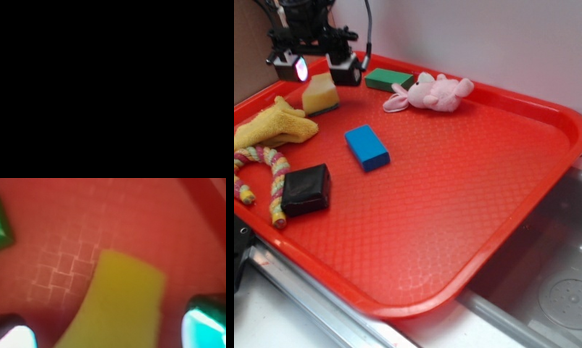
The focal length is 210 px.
### Could you estimate how far pixel <23, 191> is from the camera?
0.102 m

### Is the camera more than 0.2 m away from pixel <35, 181>? (Y/N)
N

### I'd like the distance from the camera to pixel <135, 178>.
0.109 m

